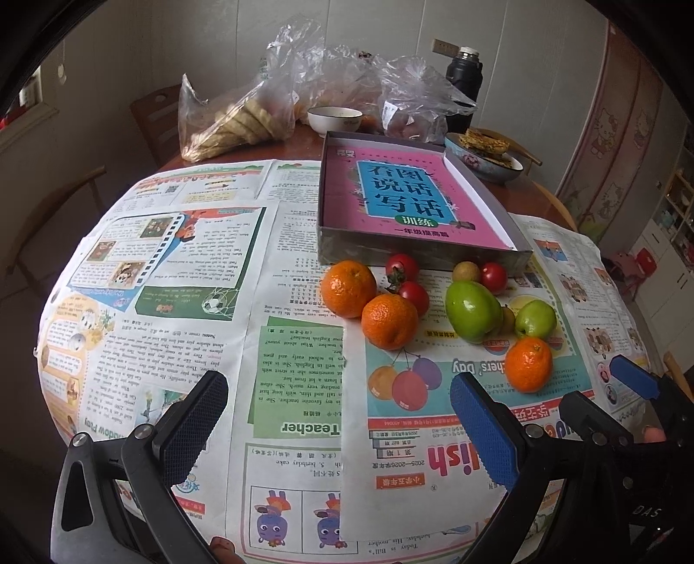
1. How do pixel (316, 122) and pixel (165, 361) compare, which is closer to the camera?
Pixel (165, 361).
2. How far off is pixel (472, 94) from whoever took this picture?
About 19.7 in.
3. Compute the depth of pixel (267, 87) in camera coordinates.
About 14.1 in.
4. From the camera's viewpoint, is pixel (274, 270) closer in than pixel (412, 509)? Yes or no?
No.
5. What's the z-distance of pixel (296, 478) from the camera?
About 5.0 in.
